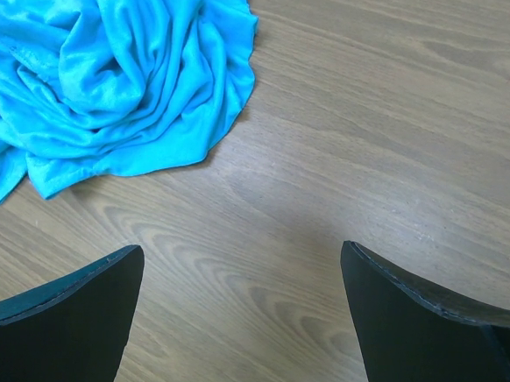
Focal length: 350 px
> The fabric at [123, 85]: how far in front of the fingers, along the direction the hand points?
Still 0.140 m.
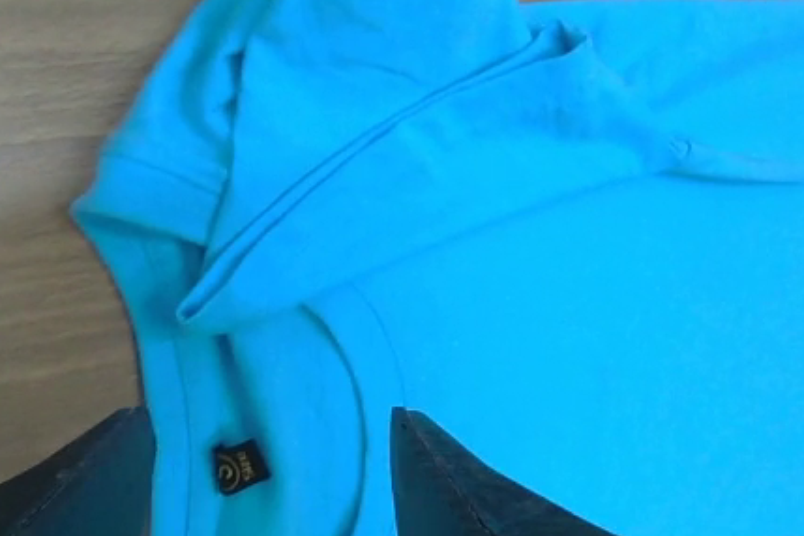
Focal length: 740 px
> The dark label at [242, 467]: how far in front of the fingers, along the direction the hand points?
Still 0.033 m.
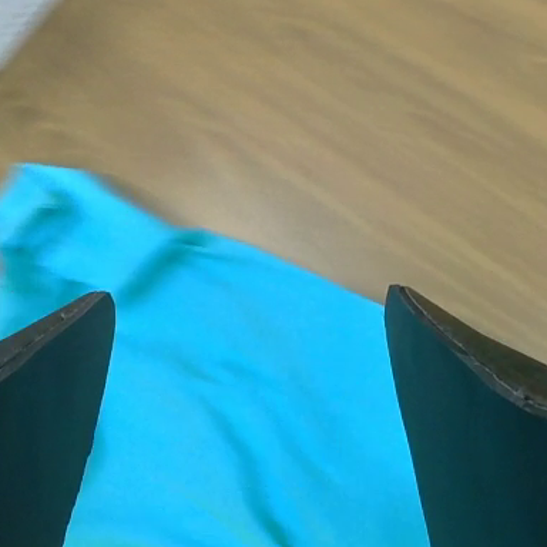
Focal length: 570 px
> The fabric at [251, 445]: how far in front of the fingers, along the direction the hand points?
Still 0.032 m.
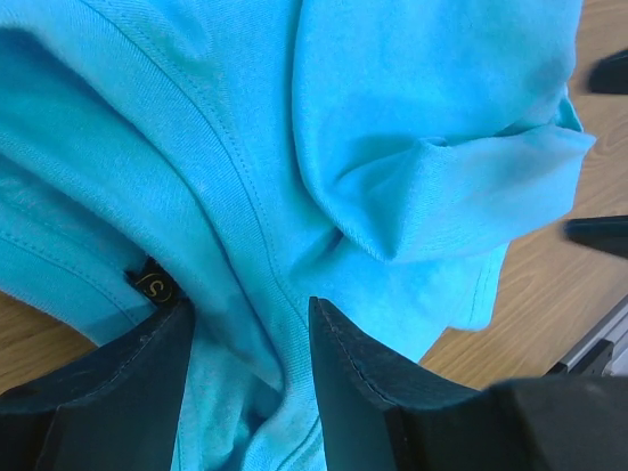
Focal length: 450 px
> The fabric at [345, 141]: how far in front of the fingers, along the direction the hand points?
Still 0.056 m.
